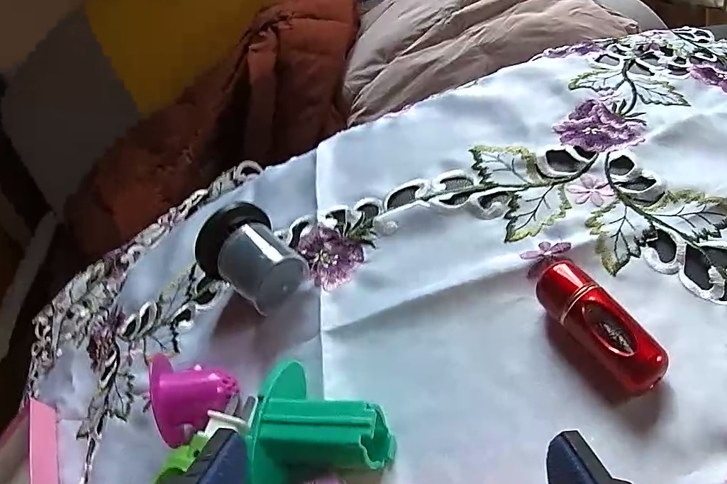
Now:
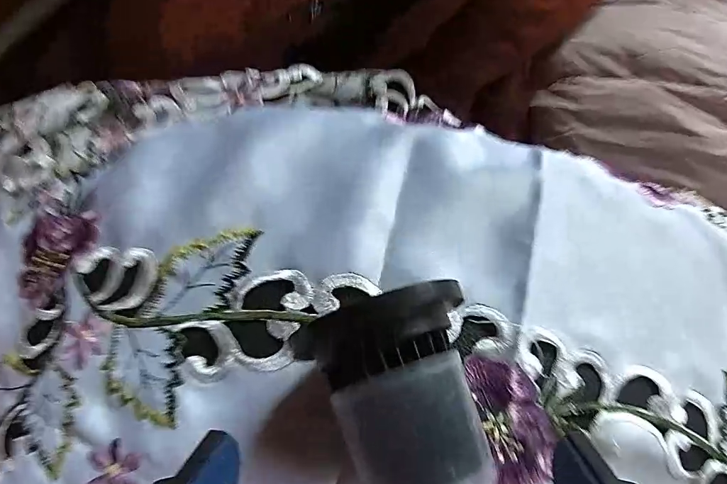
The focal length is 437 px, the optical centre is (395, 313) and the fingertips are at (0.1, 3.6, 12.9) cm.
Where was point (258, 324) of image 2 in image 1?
[206, 292]
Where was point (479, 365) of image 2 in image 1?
[305, 239]
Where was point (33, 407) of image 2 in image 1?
[111, 400]
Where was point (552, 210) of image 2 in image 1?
[323, 162]
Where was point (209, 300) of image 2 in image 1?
[183, 298]
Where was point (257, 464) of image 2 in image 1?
[217, 341]
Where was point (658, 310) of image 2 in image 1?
[406, 156]
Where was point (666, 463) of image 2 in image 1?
[434, 211]
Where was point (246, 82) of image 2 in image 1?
[171, 215]
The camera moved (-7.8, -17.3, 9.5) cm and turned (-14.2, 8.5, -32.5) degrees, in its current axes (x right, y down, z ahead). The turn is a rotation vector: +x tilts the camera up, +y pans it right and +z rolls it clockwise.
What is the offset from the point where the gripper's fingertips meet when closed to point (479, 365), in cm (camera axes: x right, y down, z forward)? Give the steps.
In image 1: (305, 239)
Lens distortion: small
Without the rotation = (305, 239) rotated by (14.2, -8.5, 32.5) degrees = (321, 58)
Parallax in y = 58 - 365 = -307 px
Pixels from centre = 58 - 313 = -255 px
Depth = (focal length * move down - pixels from centre * move ahead) / parallax = (437 * (-17.3) - (-255) * 9.5) / (-307) = (-7560.1 - (-2422.5)) / (-307) = -5137.6 / (-307) = 16.7 cm
Right of the camera = (x - centre x) * depth / focal length = (479 - 395) * 16.7 / 437 = 3.2 cm
Down from the camera = (y - centre y) * depth / focal length = (365 - 313) * 16.7 / 437 = 2.0 cm
Offset = (right, down, depth) - fingertips = (3.2, 2.0, 16.7) - (0.1, 3.6, 12.9) = (3.1, -1.6, 3.8) cm
Would the fingertips close on that exact spot? no
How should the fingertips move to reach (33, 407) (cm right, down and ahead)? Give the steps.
In image 1: (111, 400)
Lens distortion: too large to triangulate
Estimated depth: about 13.9 cm
Right of the camera: about -15.8 cm
Down from the camera: about 4.1 cm
Offset = (right, down, depth) - fingertips = (-15.8, 4.1, 13.9) - (0.1, 3.6, 12.9) = (-15.9, 0.5, 1.0) cm
Would the fingertips close on that exact spot? no
